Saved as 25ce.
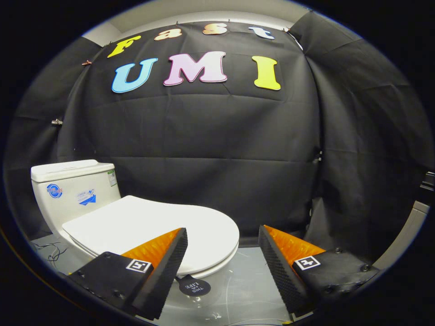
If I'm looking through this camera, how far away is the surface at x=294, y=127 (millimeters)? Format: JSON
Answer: {"result_mm": 731}
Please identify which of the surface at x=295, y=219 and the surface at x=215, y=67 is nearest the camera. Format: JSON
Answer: {"result": "surface at x=215, y=67"}
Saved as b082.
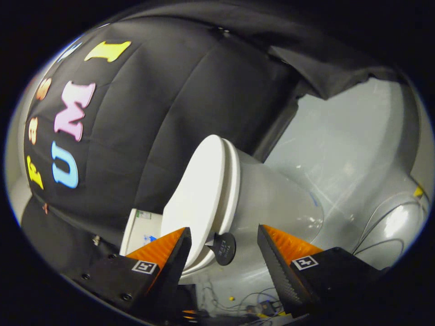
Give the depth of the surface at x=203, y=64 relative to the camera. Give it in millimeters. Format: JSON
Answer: {"result_mm": 547}
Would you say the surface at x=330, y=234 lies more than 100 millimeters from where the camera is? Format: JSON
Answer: {"result": true}
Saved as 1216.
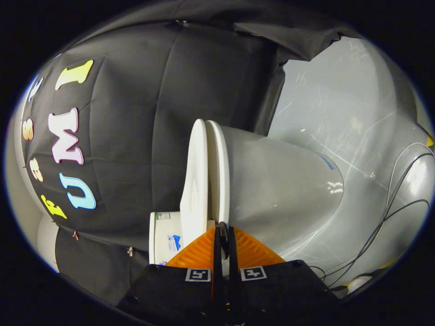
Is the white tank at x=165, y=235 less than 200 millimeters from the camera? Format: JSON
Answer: {"result": false}
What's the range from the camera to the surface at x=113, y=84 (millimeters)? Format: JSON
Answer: {"result_mm": 461}
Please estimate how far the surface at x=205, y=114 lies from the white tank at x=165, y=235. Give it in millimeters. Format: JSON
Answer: {"result_mm": 594}
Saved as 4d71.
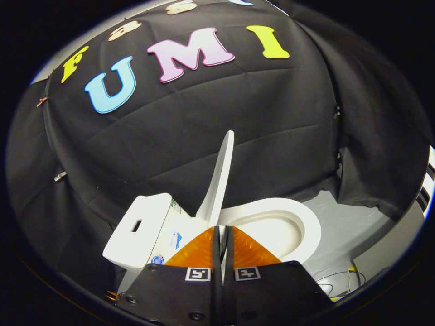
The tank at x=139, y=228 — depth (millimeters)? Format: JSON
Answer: {"result_mm": 376}
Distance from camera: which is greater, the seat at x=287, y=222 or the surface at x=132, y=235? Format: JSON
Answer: {"result": "seat at x=287, y=222"}
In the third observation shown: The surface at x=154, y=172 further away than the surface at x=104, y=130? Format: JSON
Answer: {"result": true}
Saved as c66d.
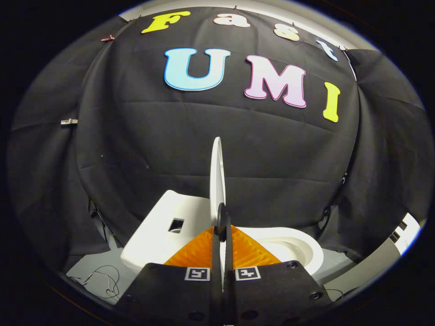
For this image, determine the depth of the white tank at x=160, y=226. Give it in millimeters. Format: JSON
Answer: {"result_mm": 330}
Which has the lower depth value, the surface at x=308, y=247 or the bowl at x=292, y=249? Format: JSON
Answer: {"result": "surface at x=308, y=247"}
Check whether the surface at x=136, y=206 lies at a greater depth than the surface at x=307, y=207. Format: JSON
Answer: {"result": false}
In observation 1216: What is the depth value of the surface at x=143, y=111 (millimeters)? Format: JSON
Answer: {"result_mm": 580}
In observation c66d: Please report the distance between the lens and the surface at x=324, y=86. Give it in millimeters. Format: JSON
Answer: {"result_mm": 622}
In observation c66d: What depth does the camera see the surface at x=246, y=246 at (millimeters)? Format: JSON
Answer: {"result_mm": 97}
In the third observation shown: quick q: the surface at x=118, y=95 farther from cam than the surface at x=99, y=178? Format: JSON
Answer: {"result": false}
